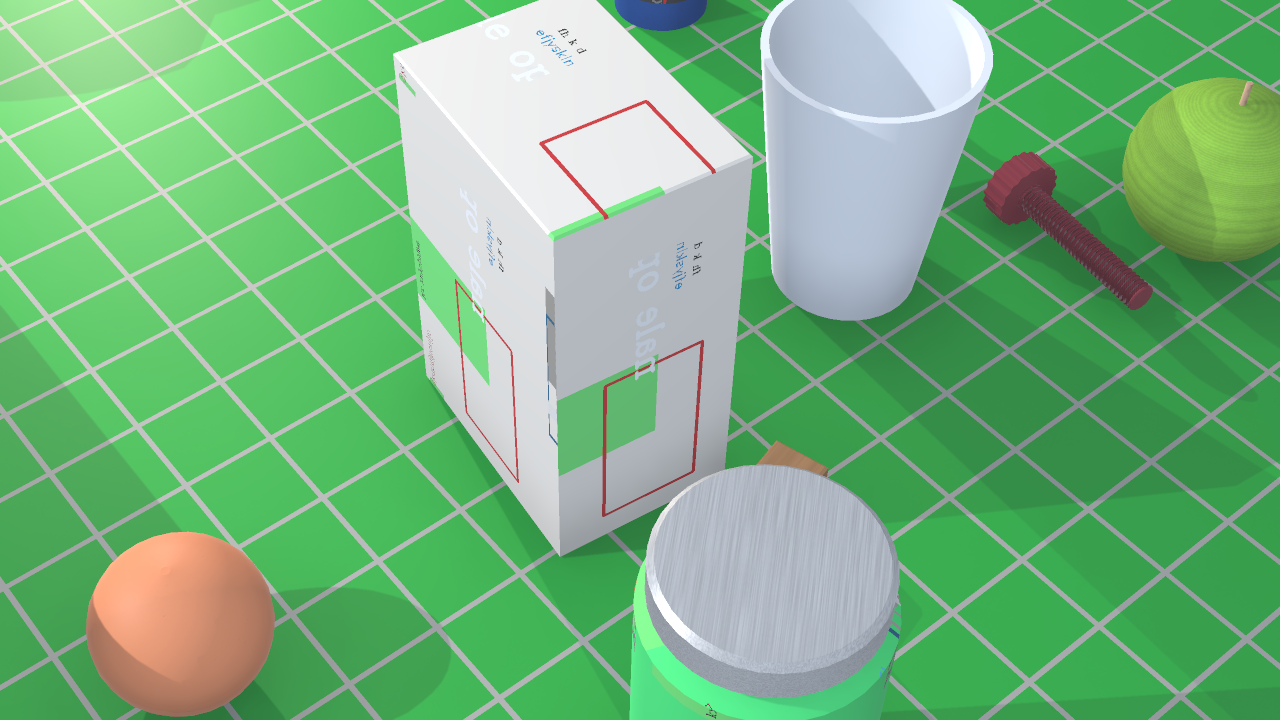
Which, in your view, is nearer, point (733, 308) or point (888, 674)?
point (888, 674)

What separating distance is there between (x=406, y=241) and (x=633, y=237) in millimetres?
215

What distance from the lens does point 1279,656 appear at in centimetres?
58.7

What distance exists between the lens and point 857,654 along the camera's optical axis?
427 mm

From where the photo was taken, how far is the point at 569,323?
523mm

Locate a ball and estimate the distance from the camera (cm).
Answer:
(180, 624), 52.6 cm

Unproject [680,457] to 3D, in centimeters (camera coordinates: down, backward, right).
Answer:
(3.3, -60.7, 1.4)

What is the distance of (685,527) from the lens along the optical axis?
1.466ft

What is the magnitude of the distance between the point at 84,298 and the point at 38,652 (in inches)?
6.28

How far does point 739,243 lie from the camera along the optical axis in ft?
1.785

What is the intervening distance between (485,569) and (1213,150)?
0.310m

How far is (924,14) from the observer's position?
64.7cm

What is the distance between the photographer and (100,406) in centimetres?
64.7

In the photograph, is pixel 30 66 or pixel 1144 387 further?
pixel 30 66

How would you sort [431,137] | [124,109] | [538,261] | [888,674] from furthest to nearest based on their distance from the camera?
[124,109] → [431,137] → [538,261] → [888,674]

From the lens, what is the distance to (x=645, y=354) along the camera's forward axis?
1.821 feet

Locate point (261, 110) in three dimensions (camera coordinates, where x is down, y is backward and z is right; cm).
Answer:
(-10.6, -75.8, -16.1)

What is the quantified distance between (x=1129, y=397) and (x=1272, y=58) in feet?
0.739

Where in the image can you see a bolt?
[1034,200]
